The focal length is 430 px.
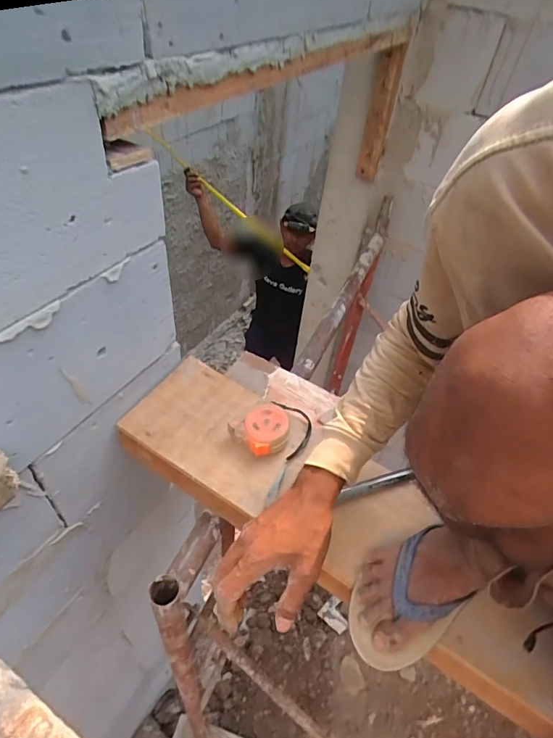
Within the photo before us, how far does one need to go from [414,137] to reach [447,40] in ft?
0.72

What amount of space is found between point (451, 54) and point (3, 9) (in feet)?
3.38

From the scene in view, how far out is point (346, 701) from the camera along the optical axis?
6.219 feet

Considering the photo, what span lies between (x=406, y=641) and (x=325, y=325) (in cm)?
67.8

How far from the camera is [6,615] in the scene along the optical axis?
65.5 centimetres

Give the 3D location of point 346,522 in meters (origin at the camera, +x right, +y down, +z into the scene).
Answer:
(0.098, 0.213, 0.599)

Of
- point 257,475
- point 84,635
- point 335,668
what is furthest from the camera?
point 335,668

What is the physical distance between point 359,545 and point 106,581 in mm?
614

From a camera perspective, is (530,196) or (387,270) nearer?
(530,196)

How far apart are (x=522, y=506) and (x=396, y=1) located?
1.05 metres

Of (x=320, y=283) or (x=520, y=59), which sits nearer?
(x=520, y=59)

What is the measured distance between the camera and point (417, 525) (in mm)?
596

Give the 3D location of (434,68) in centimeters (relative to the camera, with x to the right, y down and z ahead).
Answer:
(38.4, -73.0, 104.3)

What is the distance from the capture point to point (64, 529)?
690 mm

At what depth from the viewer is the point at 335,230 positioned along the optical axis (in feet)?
4.65

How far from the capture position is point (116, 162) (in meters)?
0.47

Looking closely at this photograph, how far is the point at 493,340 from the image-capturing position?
0.19 metres

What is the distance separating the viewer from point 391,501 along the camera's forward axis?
619mm

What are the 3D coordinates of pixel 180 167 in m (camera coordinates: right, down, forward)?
(-0.462, -0.964, 2.060)

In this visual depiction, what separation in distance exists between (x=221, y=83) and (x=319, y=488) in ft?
1.64

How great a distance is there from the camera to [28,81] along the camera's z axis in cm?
35.4

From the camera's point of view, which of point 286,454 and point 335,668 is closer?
point 286,454

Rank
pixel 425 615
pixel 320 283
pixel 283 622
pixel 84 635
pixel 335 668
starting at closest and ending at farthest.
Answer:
pixel 283 622
pixel 425 615
pixel 84 635
pixel 320 283
pixel 335 668
